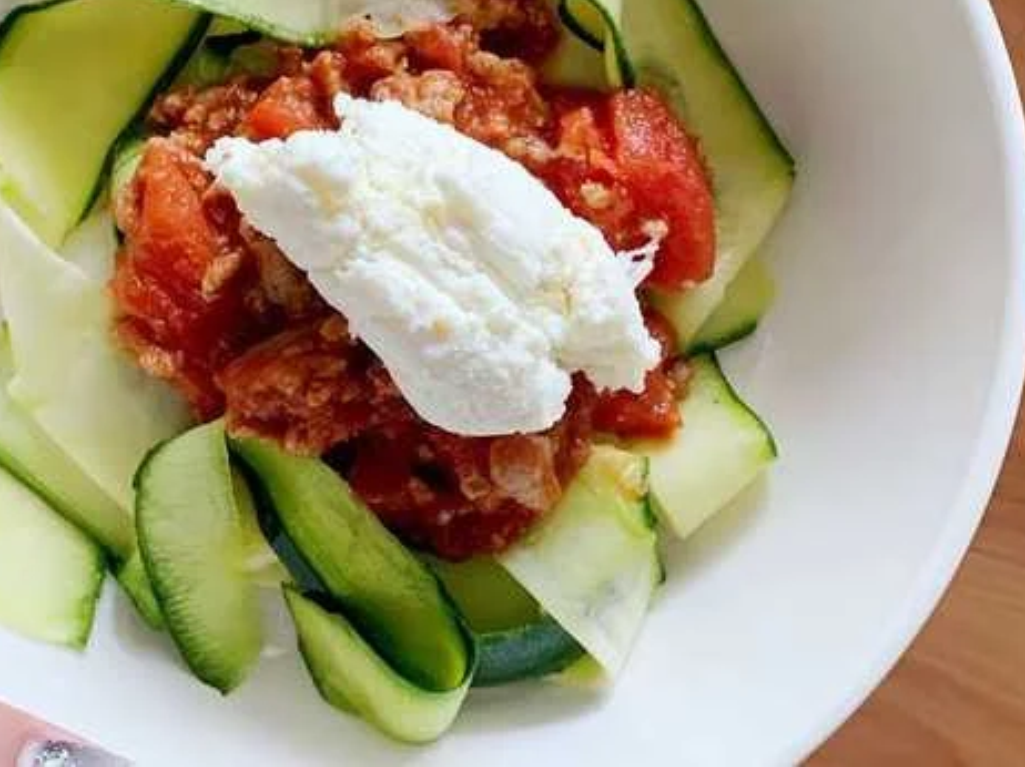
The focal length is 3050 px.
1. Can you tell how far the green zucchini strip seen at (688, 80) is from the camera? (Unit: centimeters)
about 41.5 cm
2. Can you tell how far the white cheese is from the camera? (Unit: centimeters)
about 38.1 cm
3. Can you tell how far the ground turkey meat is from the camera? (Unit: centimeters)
about 39.6 cm
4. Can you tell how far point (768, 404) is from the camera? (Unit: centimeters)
about 42.1 cm
